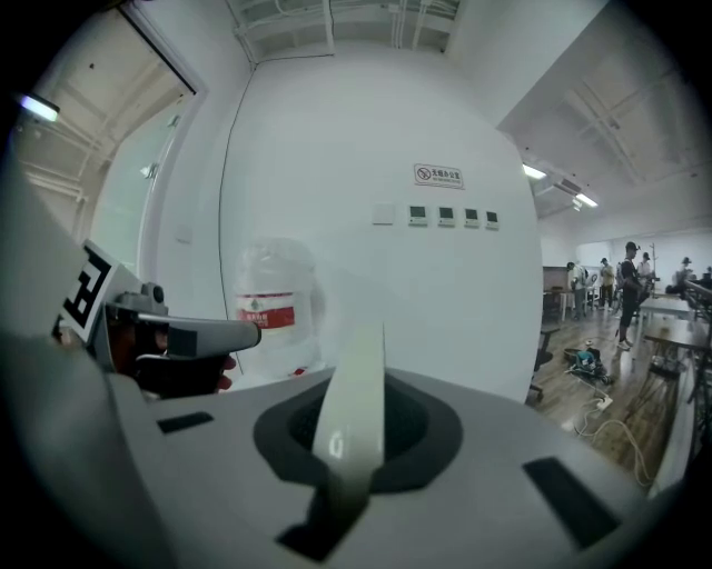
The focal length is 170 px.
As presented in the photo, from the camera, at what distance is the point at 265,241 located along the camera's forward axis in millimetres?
417

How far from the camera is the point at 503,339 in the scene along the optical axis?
2.247 ft

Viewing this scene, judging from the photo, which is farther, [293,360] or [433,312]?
[433,312]

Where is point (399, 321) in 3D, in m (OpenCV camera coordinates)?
(0.159, 0.154, 0.677)

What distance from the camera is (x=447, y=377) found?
686 millimetres

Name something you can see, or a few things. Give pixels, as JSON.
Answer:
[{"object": "pale handle", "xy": [350, 407]}]

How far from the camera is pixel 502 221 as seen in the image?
26.36 inches

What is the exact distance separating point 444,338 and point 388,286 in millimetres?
344

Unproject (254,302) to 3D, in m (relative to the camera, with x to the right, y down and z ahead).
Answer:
(-0.290, 0.050, 0.409)

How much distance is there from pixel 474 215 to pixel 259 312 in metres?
0.933

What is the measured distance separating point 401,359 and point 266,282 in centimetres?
60.0

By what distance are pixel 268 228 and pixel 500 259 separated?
1.085m

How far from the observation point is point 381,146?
657 millimetres

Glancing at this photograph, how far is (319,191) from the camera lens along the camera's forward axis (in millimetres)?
660

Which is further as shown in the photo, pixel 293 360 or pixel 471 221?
pixel 471 221

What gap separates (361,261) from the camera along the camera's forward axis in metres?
0.670

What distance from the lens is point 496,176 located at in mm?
663

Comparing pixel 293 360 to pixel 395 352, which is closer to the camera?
pixel 293 360
